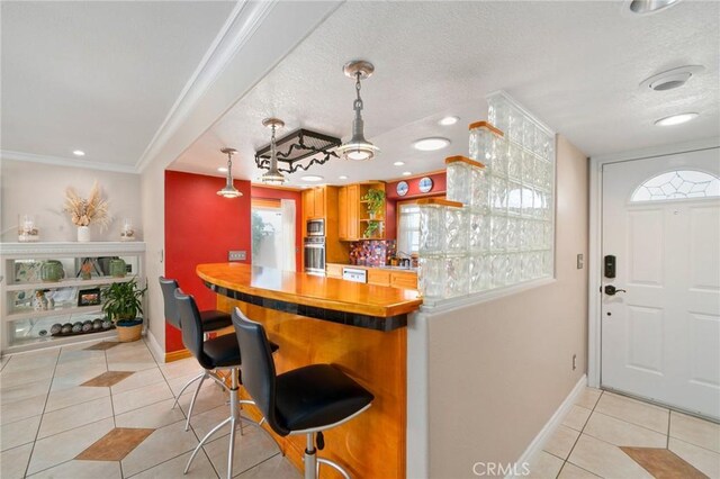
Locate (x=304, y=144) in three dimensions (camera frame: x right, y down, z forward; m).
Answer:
(-0.44, -0.76, 2.43)

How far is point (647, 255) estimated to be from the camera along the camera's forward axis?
269 cm

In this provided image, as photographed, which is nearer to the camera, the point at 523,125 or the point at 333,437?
the point at 333,437

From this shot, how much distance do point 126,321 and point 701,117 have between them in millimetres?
6012

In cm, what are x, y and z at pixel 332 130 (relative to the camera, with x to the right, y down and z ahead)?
(-21, -81, 229)

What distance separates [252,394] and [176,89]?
205cm

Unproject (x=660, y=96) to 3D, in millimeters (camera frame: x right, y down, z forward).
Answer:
(1659, -791, 1688)

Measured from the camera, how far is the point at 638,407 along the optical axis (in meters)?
2.56

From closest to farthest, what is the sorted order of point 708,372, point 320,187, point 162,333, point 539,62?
point 539,62 → point 708,372 → point 162,333 → point 320,187

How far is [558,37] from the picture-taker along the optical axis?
123 centimetres

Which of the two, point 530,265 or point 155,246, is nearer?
point 530,265

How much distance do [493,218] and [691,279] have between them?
219 centimetres

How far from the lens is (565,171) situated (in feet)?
8.05

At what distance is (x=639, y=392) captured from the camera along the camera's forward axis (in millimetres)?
2701

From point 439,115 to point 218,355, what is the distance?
202 cm

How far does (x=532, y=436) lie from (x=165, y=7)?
10.2 feet

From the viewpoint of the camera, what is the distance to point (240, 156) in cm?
296

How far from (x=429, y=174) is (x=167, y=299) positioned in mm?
3450

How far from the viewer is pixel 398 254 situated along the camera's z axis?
4984mm

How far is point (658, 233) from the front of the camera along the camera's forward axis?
8.61 feet

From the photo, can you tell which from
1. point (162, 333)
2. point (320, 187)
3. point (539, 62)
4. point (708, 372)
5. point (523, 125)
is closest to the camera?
point (539, 62)

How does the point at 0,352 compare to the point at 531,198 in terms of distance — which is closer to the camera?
the point at 531,198

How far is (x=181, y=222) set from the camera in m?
3.44
